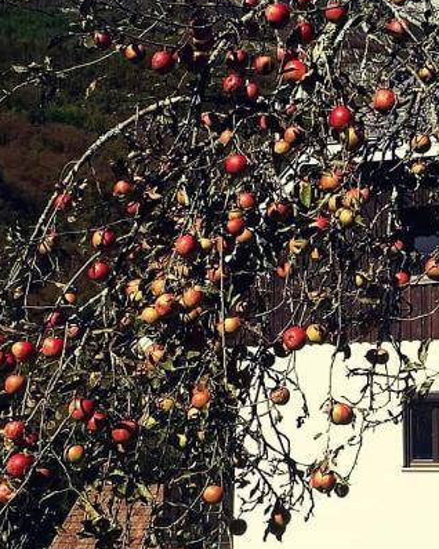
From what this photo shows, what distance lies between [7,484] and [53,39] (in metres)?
1.33

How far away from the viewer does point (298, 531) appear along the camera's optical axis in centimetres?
1649

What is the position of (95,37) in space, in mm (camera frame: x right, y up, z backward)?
(-384, 742, -3338)

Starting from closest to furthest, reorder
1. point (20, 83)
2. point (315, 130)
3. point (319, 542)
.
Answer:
point (315, 130)
point (20, 83)
point (319, 542)

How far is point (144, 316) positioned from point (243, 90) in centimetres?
77

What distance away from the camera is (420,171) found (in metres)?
3.04

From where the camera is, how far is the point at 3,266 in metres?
3.41

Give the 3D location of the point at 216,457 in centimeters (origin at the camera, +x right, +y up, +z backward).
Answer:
(-1, -49, -281)

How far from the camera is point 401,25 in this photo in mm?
3023

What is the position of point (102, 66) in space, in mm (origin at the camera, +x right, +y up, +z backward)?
(-429, 770, -3946)

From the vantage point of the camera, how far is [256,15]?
3.12 meters

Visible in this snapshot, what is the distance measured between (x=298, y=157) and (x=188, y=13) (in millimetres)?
598

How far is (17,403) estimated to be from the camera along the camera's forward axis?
310 centimetres

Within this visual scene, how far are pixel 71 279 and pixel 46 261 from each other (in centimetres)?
33

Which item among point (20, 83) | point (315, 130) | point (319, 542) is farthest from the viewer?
point (319, 542)

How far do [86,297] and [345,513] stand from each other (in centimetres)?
1372

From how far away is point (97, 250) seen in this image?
3216mm

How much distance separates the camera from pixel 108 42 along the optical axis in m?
3.38

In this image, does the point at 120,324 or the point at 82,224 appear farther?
the point at 82,224

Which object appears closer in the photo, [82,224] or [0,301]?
[0,301]

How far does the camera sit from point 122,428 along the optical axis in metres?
2.86

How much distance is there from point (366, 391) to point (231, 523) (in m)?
0.67

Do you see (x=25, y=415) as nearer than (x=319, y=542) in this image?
Yes
